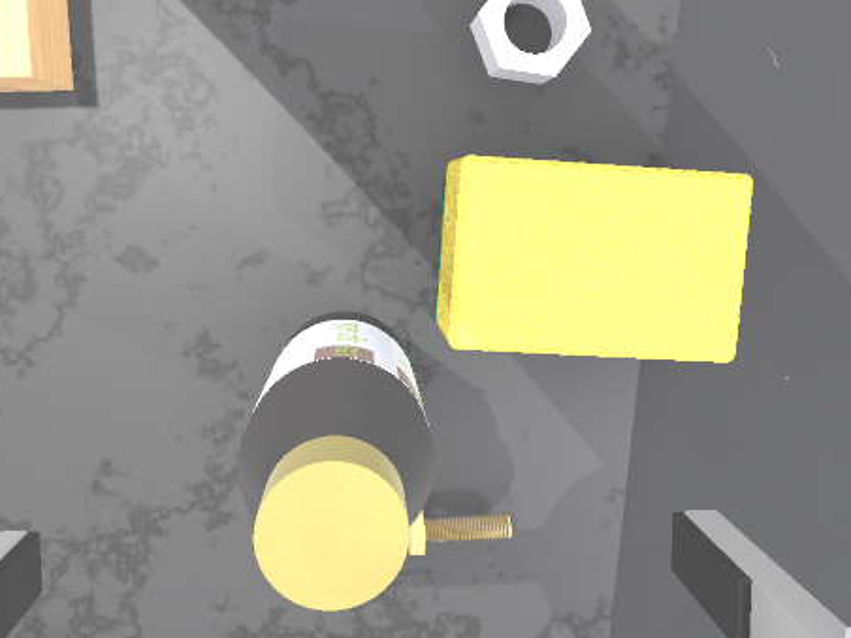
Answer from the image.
gripper tip distance to the bottle: 0.8 inches
the bolt side-to-side offset from the jaws: right by 1.3 inches
TCP centering move for the sponge @ (592, 258): right by 2.7 inches / up by 1.6 inches
